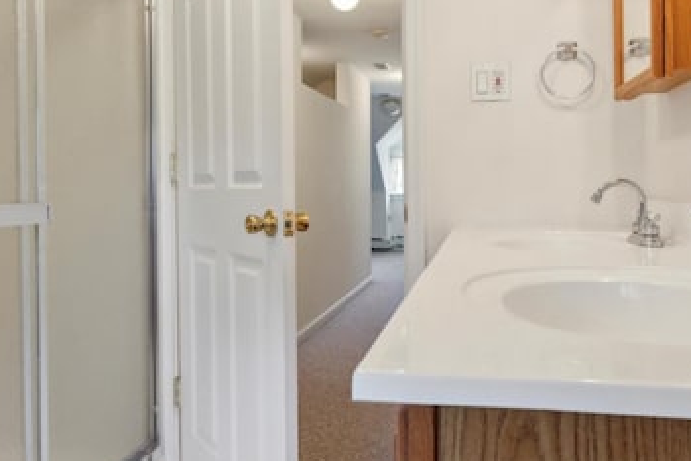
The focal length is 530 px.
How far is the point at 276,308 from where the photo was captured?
126cm

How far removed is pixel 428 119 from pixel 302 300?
1.95 meters

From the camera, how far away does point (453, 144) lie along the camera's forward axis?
1.65 m

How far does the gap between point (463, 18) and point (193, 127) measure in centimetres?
90

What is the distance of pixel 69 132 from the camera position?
5.01 ft

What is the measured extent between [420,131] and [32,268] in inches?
44.8

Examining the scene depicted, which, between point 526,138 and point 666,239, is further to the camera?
point 526,138

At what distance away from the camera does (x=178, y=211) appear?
1770mm

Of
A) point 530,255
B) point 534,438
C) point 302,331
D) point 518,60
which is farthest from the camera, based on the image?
point 302,331

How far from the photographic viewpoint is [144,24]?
1735 mm

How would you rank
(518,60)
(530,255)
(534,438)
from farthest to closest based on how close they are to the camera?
(518,60) > (530,255) > (534,438)

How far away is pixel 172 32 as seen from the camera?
1.71 m

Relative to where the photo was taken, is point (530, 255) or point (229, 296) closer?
point (530, 255)

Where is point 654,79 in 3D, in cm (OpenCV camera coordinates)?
(73, -36, 120)

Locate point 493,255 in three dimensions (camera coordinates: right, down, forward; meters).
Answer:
(0.31, 0.05, 1.09)

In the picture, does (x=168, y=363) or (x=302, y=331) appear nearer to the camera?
(x=168, y=363)

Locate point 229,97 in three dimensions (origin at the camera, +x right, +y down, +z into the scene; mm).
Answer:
(-307, -360, 1416)

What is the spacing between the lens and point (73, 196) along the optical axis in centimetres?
155

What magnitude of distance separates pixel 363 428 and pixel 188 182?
1.16 metres

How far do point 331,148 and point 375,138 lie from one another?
402 centimetres

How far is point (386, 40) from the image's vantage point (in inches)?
178

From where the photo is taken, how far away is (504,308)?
2.25ft

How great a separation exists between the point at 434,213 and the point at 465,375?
126 centimetres
